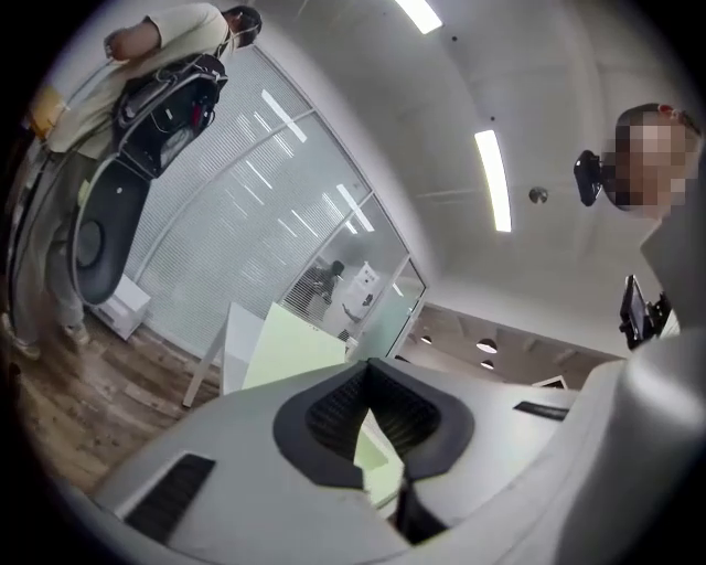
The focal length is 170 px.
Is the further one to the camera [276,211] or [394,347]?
[394,347]

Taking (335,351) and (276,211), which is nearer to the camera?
(335,351)

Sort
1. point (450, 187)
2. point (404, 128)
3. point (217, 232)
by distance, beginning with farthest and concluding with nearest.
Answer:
point (450, 187)
point (404, 128)
point (217, 232)

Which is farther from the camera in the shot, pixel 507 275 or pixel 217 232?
pixel 507 275

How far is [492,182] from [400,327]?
93.20 inches

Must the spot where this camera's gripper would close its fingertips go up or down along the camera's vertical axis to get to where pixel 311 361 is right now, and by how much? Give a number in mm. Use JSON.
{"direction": "down", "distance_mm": 199}

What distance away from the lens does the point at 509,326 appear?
6.284ft

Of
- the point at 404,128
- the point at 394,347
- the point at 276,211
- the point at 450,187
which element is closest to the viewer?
the point at 276,211

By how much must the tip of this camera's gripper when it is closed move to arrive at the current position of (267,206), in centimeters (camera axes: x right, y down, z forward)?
(-77.3, -63.6, 106.8)

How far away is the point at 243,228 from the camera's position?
1.104 meters

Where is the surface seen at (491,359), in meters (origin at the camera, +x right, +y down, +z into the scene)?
(4.680, 2.922, 4.801)

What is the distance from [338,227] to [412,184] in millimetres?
1386

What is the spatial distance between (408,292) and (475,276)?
4.284ft

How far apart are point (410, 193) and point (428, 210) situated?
51.1cm

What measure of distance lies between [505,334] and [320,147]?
681.8cm

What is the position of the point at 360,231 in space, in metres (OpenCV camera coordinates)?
(-0.023, -0.527, 1.794)

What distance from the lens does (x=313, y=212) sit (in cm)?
143.4

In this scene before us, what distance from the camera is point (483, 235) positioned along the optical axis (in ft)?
8.166

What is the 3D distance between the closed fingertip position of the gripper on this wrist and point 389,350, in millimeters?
2807

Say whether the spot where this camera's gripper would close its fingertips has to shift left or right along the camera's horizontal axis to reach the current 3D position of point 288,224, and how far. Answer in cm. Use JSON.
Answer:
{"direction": "left", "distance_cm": 63.9}

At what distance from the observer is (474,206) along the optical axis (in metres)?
2.156

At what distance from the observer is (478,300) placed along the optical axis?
2416 millimetres

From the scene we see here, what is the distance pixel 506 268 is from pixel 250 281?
3559mm

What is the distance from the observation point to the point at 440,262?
307.7cm

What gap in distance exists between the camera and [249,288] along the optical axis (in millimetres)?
1227

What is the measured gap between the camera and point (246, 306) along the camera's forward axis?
1.233m

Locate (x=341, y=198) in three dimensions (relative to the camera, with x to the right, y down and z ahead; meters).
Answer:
(-0.209, -0.811, 1.565)
